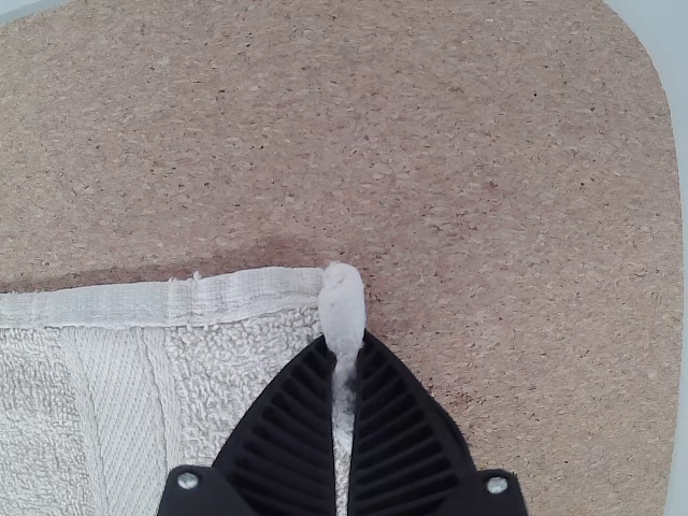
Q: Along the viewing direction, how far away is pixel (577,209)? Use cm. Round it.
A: Approx. 12 centimetres
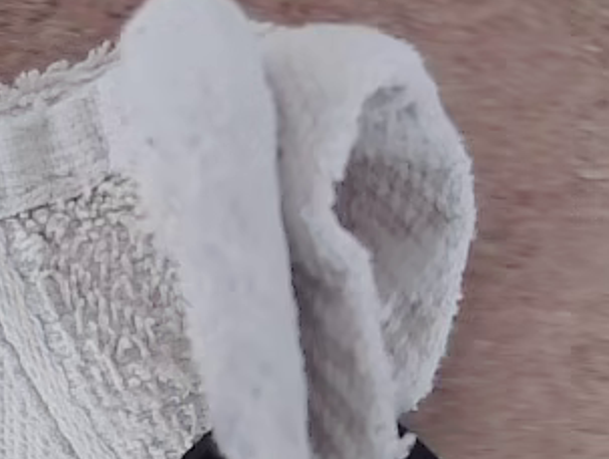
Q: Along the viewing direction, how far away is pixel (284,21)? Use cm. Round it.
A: Approx. 12 centimetres
